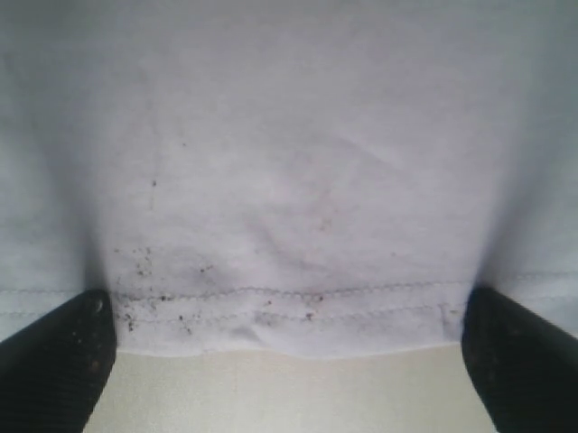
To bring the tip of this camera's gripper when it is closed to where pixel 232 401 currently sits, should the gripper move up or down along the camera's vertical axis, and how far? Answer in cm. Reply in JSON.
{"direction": "down", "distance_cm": 2.7}

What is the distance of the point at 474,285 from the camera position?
120 millimetres

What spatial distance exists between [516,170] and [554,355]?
4.5cm

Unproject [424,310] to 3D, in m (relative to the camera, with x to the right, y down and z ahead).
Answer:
(0.038, 0.031, 0.123)

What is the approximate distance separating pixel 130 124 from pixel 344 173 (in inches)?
2.12

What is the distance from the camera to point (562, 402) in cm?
8.2

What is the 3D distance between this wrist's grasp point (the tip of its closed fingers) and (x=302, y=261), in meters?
0.017

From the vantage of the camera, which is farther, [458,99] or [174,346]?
[174,346]

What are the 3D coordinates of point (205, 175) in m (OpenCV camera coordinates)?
(-0.021, -0.006, 0.113)

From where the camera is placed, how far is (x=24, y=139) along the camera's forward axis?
0.111 m

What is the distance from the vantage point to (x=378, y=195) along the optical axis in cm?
11.3

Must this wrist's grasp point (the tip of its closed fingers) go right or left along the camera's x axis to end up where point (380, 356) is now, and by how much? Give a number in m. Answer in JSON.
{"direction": "right", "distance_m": 0.025}

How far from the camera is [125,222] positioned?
117 millimetres

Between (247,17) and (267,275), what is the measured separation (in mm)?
65

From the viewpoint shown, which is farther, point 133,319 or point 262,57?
point 133,319

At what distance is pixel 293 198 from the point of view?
114mm

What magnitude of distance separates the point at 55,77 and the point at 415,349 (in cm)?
11.7

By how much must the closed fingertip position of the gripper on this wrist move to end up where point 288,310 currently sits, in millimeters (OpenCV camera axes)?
(-1, -3, 3)

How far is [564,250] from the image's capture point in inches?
4.59

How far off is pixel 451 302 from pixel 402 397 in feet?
0.110

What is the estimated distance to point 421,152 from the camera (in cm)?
11.0

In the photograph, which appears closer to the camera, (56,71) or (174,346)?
(56,71)

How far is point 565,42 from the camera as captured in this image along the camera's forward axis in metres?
0.101

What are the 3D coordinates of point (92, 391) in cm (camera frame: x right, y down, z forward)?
(-4.7, 4.6, 10.8)

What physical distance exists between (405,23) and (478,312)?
0.072m
